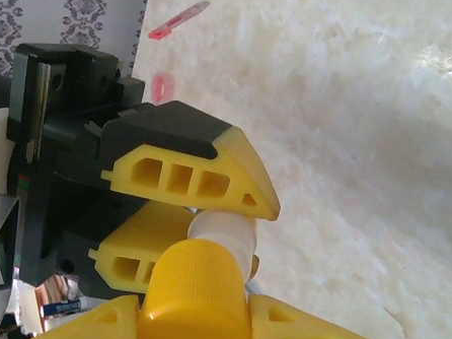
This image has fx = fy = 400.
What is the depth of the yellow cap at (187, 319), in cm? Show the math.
True span ≈ 2.2 cm
Opposite edges: (138, 319), (249, 319)
Apparent span = 249 − 138 = 111 px
Distance = focal length × true span ÷ apparent span = 400 × 2.2 ÷ 111 = 7.9 cm
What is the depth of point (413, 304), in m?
0.290
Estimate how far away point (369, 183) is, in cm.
31.8
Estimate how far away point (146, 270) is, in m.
0.152
